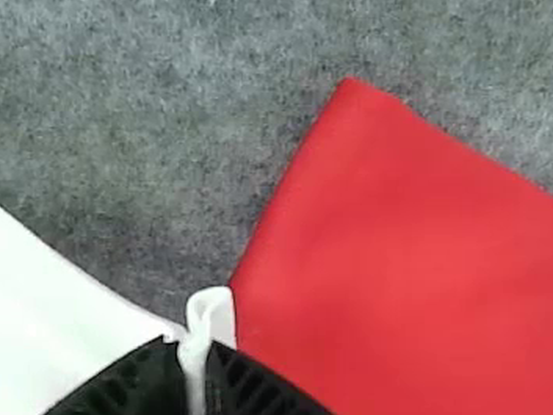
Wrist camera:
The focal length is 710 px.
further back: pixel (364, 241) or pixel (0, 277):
pixel (364, 241)
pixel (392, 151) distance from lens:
19 cm
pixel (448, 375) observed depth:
21 cm
